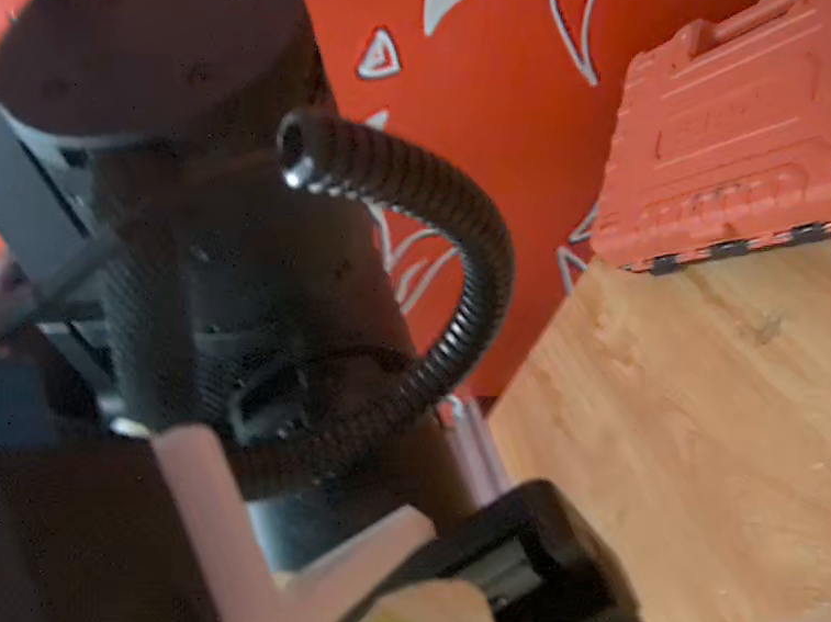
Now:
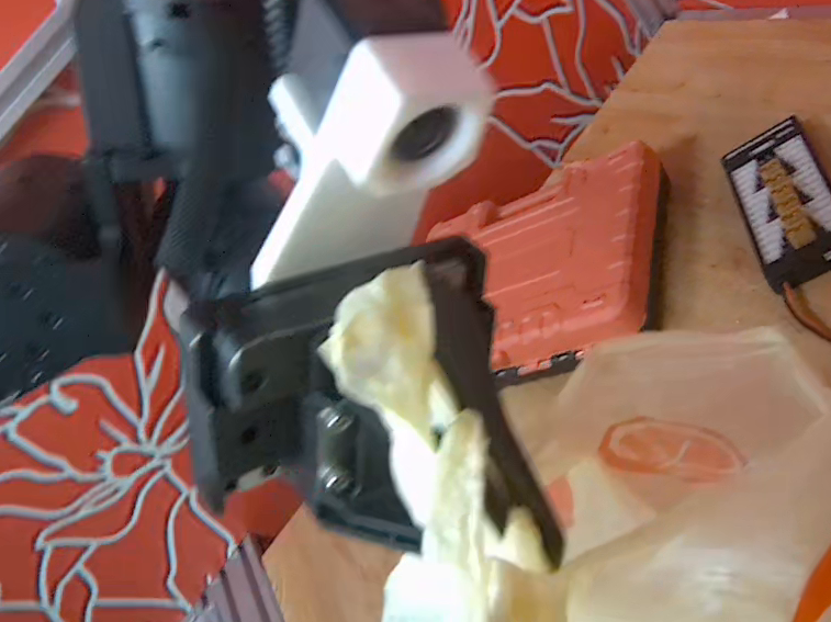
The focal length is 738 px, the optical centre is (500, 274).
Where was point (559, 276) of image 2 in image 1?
[797, 126]
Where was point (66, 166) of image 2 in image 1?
moved
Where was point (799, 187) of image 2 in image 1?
out of view
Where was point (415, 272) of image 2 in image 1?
moved
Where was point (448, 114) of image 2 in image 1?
moved
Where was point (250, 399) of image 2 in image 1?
moved
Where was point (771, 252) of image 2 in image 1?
out of view
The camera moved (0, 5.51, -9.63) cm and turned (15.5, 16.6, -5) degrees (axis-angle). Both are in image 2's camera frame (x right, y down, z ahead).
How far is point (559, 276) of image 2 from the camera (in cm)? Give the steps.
Match in image 1: (797, 126)
Lens distortion: small, but non-square pixels can throw off triangulation
Estimated depth ≈ 61.7 cm
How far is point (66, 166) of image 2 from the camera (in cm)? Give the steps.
Match in image 1: it moved, so can't triangulate
Estimated depth ≈ 27.2 cm
